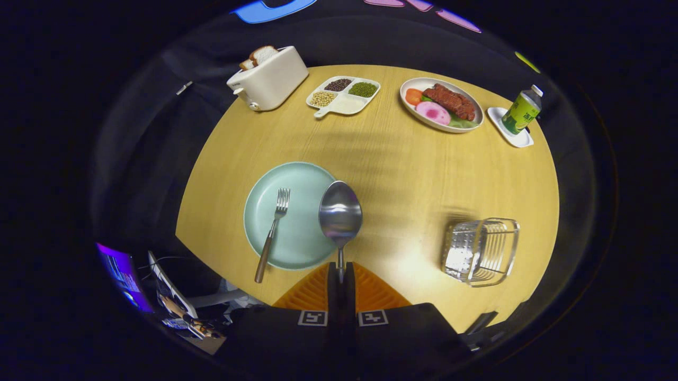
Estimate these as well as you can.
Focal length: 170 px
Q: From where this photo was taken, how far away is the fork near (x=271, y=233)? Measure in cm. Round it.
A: approximately 29 cm
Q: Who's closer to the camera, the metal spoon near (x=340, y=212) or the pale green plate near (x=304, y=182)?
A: the metal spoon
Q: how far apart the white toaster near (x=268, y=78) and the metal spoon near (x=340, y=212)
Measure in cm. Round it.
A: approximately 43 cm
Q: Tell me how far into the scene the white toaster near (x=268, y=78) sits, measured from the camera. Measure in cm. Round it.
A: approximately 31 cm
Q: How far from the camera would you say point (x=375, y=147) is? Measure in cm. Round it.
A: approximately 32 cm
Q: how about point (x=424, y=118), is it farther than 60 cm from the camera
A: nope
